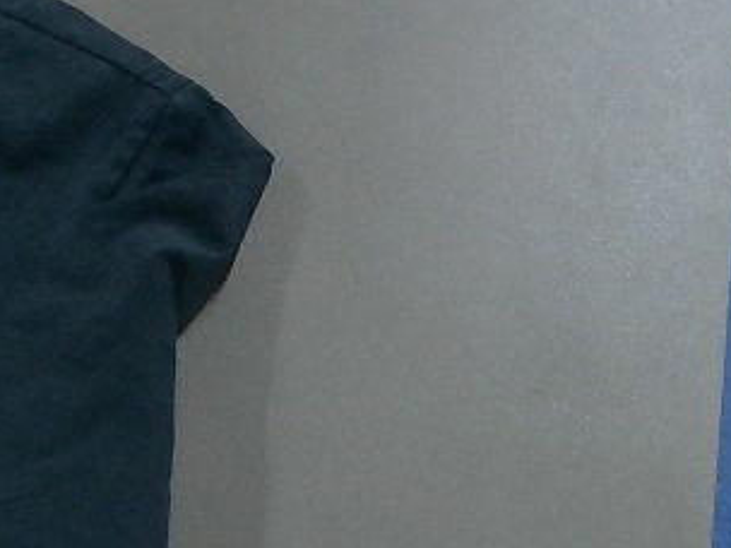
Pixel column 292, row 102 sits 393 millimetres from the camera.
From the lens, pixel column 434, row 493 is about 344 millimetres away.
Pixel column 244, row 18 appears at a camera distance of 404 millimetres.
Seen from the camera, pixel column 241, row 68 lies at a depth of 398 millimetres.
Measured in 3D, the distance from pixel column 22, row 34 to pixel column 244, row 18 is 76 millimetres.
